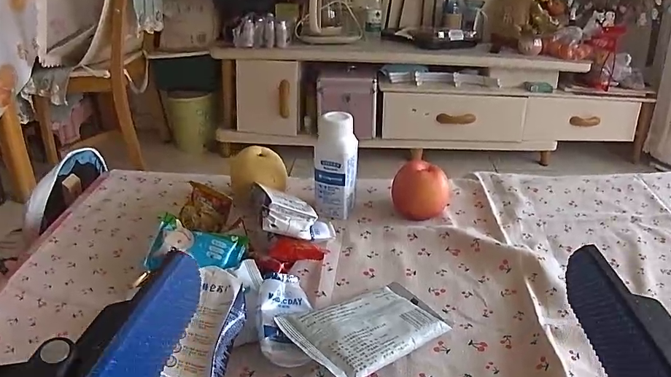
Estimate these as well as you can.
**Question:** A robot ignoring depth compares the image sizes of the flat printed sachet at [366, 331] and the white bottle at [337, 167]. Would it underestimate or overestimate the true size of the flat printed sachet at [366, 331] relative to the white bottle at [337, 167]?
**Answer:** Overestimate.

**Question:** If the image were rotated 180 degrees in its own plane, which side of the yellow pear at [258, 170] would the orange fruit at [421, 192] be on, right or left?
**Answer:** Left.

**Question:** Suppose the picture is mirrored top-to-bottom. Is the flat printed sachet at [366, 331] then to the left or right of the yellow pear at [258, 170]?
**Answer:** Right.

